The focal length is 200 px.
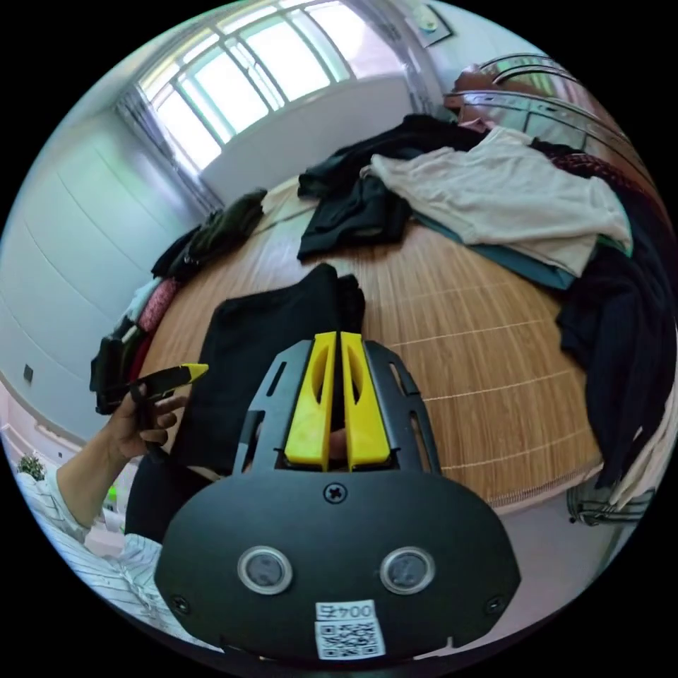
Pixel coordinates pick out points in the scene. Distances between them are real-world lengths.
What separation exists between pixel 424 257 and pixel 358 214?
15.7 cm

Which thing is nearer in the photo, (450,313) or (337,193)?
(450,313)

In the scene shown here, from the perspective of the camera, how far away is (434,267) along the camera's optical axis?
0.801 ft

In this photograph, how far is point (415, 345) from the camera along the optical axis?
0.202m

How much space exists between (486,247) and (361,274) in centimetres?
19.7

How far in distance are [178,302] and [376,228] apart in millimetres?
859

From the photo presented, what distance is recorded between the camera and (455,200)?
257mm

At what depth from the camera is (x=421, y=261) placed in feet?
0.848

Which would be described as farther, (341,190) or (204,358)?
(341,190)

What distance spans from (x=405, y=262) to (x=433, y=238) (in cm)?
7.5

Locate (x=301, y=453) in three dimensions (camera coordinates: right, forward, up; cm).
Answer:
(-1.3, 6.0, -3.7)

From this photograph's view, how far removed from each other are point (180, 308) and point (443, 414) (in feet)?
2.882

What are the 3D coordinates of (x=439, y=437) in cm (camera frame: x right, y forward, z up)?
(8.7, 14.8, -8.3)

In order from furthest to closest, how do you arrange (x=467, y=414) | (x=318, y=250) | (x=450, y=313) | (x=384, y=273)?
(x=318, y=250)
(x=384, y=273)
(x=450, y=313)
(x=467, y=414)

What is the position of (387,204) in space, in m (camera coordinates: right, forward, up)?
(0.086, 0.302, 0.252)

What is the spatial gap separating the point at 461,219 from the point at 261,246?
52.2 centimetres

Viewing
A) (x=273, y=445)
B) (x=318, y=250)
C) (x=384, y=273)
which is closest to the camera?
(x=273, y=445)

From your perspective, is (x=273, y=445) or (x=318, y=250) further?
(x=318, y=250)

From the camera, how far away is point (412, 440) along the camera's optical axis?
6.2 cm

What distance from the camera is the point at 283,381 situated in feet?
0.276

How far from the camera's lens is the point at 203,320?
0.452 metres

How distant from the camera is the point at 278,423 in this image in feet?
0.223

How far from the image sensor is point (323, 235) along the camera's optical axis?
1.252 feet
